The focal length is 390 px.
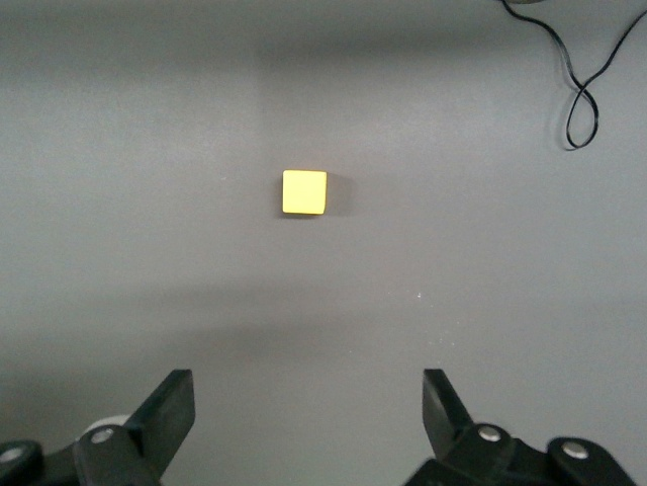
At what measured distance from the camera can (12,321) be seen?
1.869ft

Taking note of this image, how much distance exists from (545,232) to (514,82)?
198 millimetres

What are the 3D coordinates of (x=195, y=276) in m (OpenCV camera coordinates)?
(-0.183, 0.045, 0.547)

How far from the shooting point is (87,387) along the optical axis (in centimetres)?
58.5

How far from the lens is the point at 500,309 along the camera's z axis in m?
0.540

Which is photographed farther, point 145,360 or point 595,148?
point 145,360

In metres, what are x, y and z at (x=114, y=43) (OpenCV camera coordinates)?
(-0.270, -0.257, 0.494)

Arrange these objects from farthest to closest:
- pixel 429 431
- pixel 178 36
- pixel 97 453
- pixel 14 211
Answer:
pixel 14 211
pixel 178 36
pixel 429 431
pixel 97 453

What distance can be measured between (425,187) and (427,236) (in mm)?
65

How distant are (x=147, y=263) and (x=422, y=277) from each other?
383 millimetres

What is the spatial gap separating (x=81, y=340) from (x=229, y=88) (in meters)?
0.422

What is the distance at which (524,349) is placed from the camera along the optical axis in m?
0.550

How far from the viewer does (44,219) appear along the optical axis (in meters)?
0.540

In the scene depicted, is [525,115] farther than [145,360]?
No

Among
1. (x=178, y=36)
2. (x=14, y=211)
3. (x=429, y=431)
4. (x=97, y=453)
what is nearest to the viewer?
(x=97, y=453)

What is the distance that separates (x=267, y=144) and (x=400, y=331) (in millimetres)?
315

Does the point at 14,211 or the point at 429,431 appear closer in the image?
the point at 429,431

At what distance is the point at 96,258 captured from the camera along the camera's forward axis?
0.548 m

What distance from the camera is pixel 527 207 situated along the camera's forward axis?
513mm

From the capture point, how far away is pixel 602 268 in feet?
1.722

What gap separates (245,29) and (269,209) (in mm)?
226

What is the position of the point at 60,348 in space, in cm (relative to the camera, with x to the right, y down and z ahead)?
(-39.5, 15.5, 57.5)

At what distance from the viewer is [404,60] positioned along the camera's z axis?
48.6 centimetres
